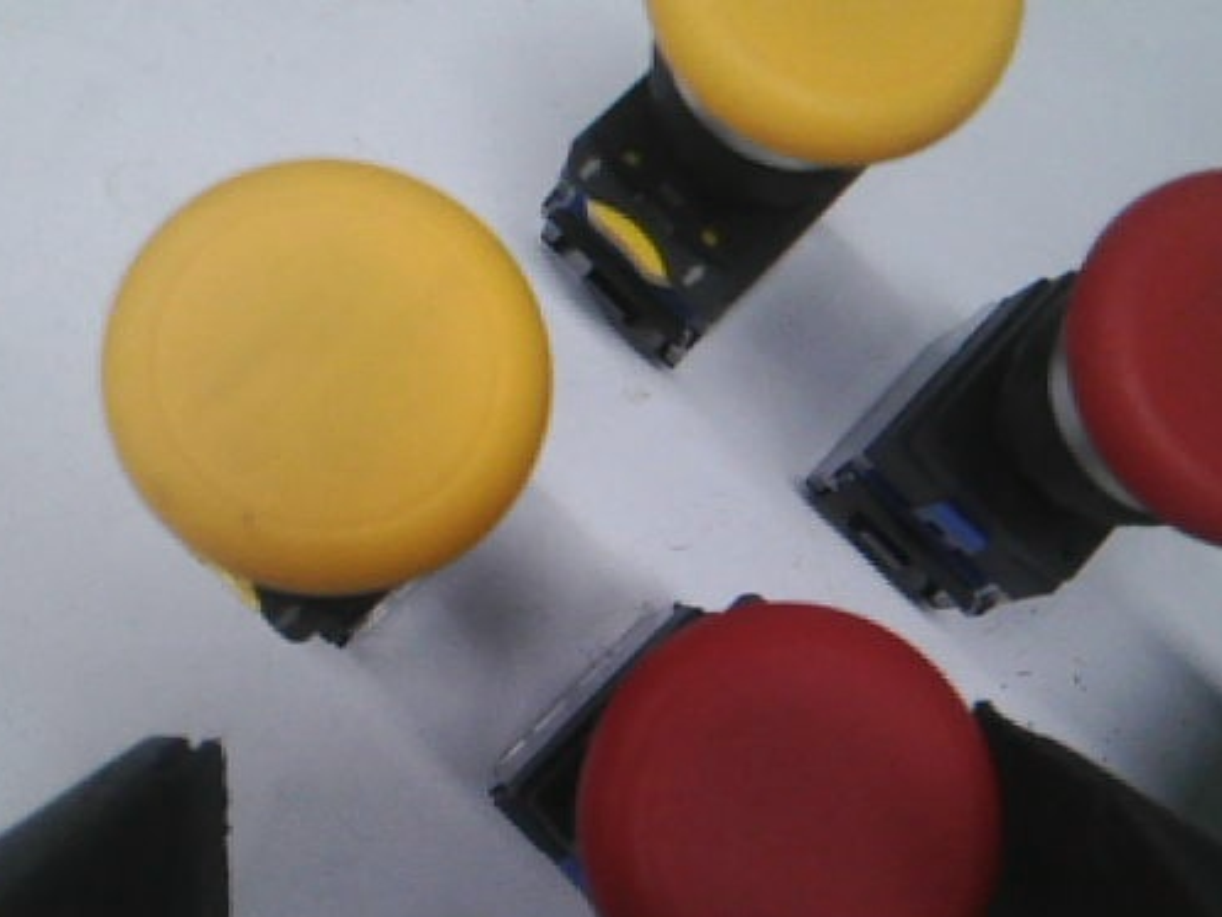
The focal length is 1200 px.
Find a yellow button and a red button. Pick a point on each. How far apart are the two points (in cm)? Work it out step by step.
Yellow button: at (328, 374), depth ≈ 10.2 cm
Red button: at (790, 824), depth ≈ 10.4 cm
Difference across the image ≈ 5.5 cm
Depth difference = 10.4 − 10.2 = 0.2 cm
Straight-line distance = √(difference across the image² + depth difference²) = √(5.5² + 0.2²) = 5.5 cm
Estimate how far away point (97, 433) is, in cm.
17.2
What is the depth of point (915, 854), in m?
0.105
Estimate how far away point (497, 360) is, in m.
0.105
